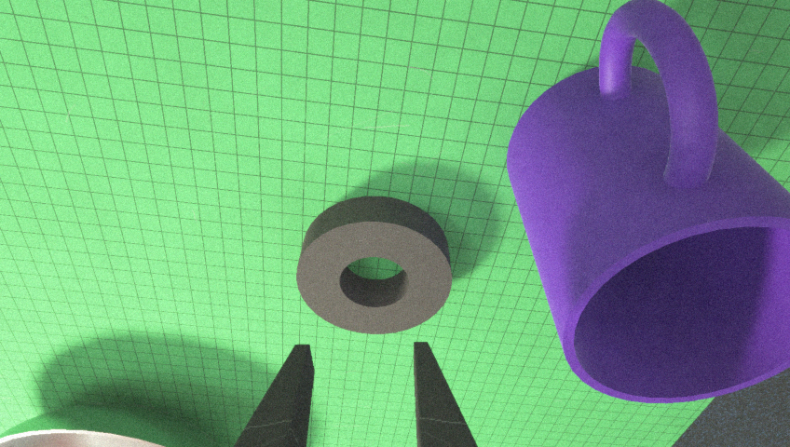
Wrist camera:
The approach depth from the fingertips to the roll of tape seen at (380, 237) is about 78 mm.
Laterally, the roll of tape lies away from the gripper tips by 4 mm right.
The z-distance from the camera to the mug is 130 mm.
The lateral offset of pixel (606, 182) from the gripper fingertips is 68 mm right.
